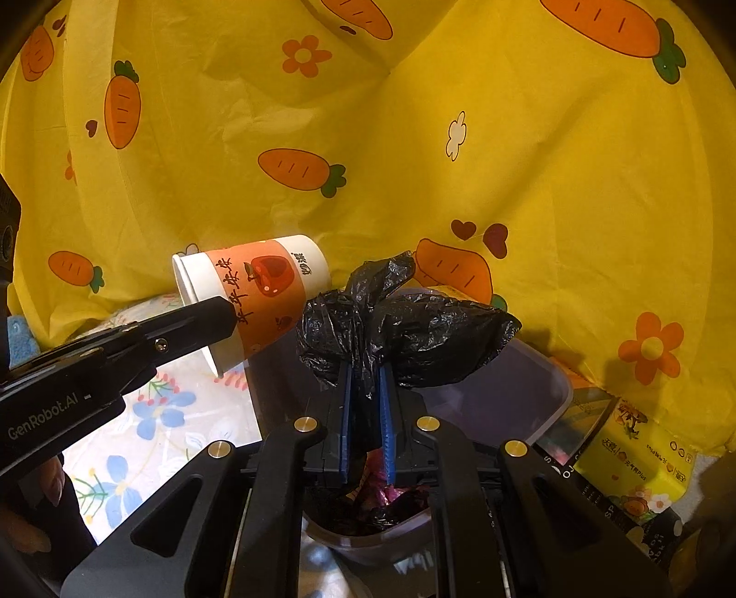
Prompt: distance camera the black bag at [414, 336]
Response: 11.4 cm

Prompt: distance camera the purple bin at [548, 391]
Response: 20.5 cm

Prompt: distance camera point [453, 221]
Response: 37.6 cm

Prompt: distance camera the paper cup at [253, 295]
Response: 13.2 cm

